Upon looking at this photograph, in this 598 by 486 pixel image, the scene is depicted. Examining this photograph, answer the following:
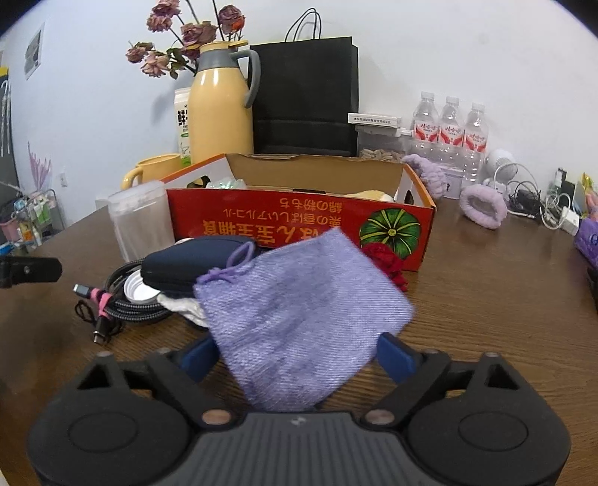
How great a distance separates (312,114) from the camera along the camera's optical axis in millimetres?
537

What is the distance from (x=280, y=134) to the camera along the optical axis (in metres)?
0.583

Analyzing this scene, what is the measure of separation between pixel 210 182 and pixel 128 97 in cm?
78.4

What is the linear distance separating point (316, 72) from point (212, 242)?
1.700 ft

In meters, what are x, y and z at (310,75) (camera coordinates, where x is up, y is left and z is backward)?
(0.417, -0.023, -0.492)

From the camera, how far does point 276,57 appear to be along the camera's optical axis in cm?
49.3

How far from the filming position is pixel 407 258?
0.858 feet

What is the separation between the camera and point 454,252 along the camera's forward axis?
308mm

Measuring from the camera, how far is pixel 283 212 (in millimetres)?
265

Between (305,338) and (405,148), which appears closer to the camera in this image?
(305,338)

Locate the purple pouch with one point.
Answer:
[299, 310]

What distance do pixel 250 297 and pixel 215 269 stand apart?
26 millimetres

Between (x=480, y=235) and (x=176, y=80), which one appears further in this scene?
(x=176, y=80)

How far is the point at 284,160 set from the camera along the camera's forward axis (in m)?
0.456

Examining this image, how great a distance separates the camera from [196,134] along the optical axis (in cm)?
48.6

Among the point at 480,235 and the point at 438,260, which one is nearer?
the point at 438,260

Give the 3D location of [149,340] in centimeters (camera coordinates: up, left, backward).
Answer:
(-5.5, 11.6, -18.7)

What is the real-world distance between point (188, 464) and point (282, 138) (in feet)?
2.113
